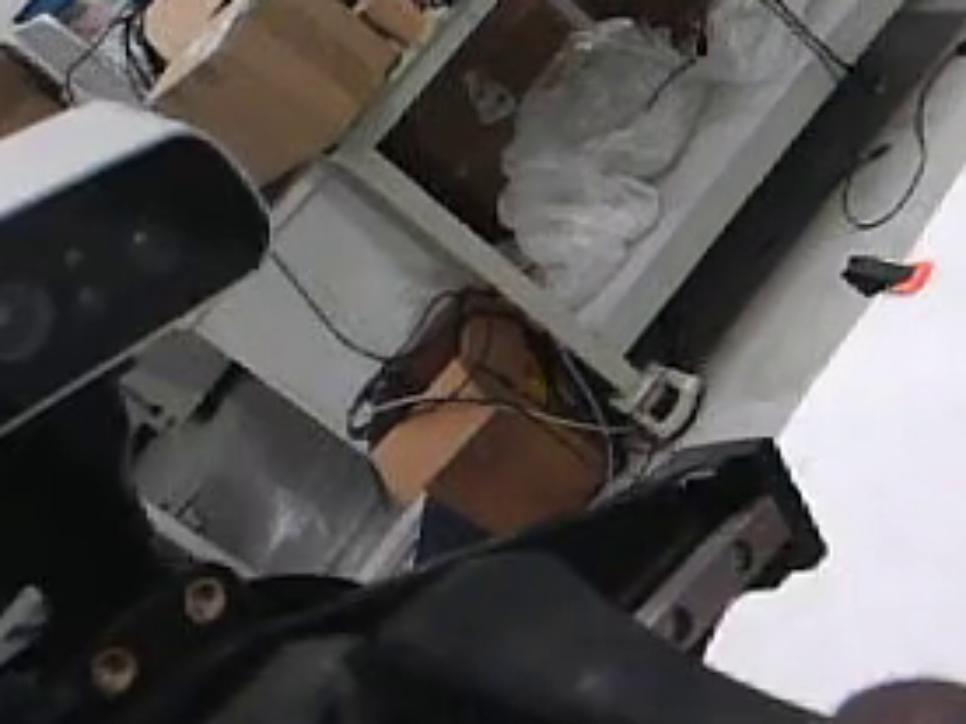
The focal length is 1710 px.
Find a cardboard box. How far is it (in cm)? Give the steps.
Pixel: (281, 71)
Opposite edges: (211, 26), (342, 130)
Apparent span = √((342 − 211)² + (130 − 26)²) = 167 px
Real span ≈ 20.3 cm
Depth = focal length × real span ÷ apparent span = 1710 × 20.3 ÷ 167 = 207.9 cm
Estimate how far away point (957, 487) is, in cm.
66.1
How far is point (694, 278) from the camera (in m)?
2.520
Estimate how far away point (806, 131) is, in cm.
255.6
